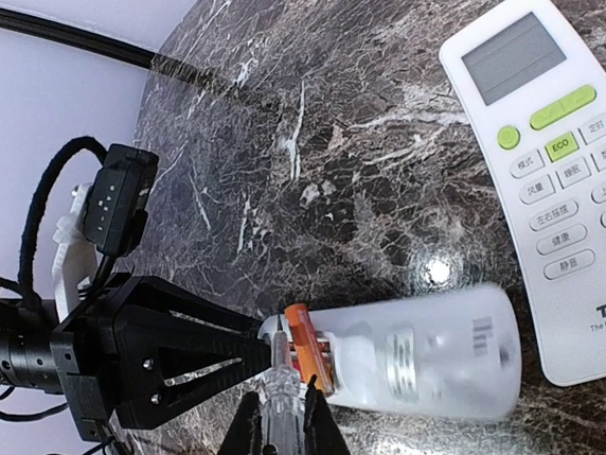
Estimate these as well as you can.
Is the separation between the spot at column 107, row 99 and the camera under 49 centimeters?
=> No.
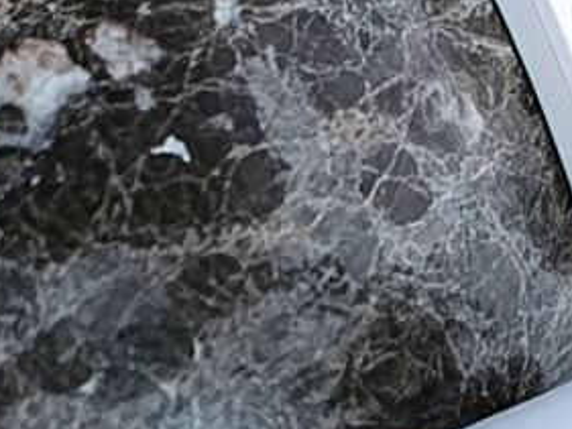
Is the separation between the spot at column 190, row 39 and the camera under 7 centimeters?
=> No.
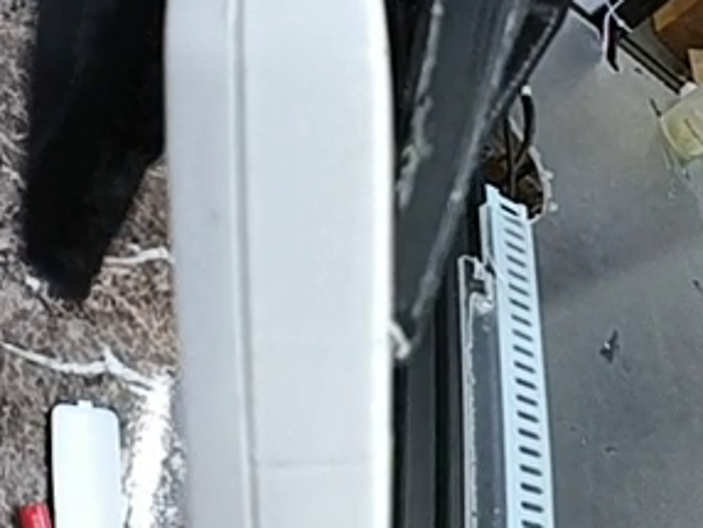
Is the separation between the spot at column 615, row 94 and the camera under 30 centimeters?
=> No.
